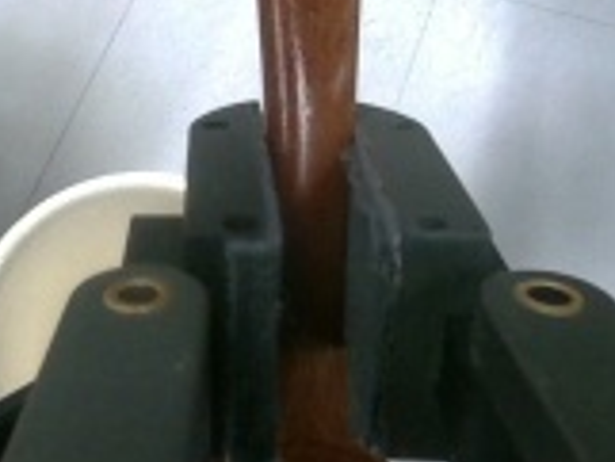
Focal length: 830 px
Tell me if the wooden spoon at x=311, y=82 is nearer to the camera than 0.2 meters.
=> Yes.
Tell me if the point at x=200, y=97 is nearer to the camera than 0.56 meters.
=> Yes.
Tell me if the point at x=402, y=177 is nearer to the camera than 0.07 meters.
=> No.
